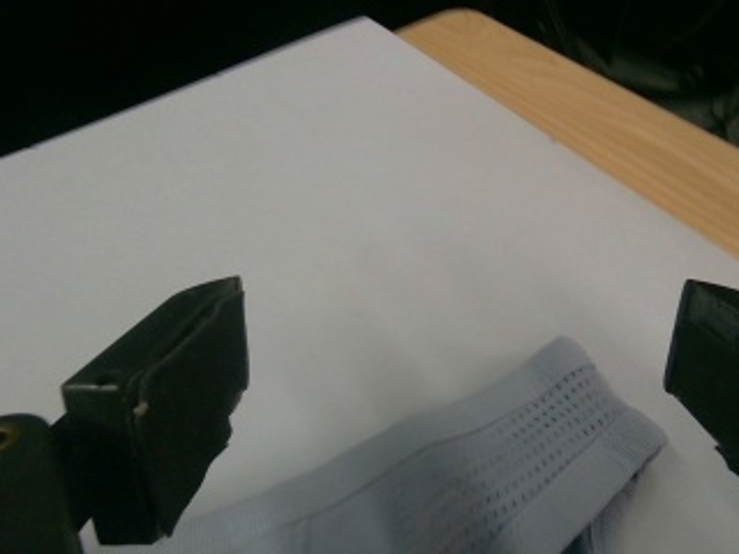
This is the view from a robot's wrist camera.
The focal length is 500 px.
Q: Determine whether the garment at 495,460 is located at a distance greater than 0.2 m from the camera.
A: no
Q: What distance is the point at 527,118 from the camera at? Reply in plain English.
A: Maybe 0.319 m.
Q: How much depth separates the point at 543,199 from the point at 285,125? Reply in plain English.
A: Looks like 0.062 m.
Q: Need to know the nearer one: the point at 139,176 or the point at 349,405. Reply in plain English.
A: The nearer one is the point at 349,405.
